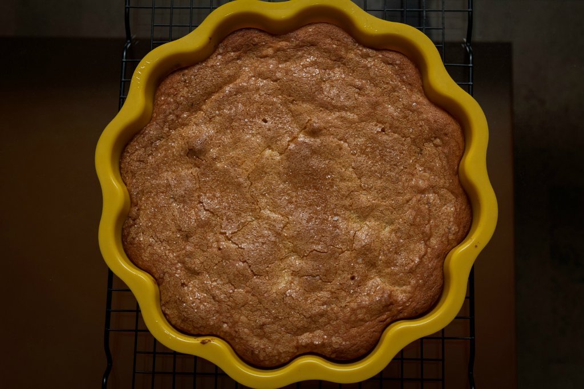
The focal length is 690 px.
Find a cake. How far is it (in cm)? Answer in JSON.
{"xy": [295, 195], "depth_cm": 47.2}
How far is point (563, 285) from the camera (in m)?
0.567
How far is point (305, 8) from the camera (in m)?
0.473
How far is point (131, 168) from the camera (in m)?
0.474
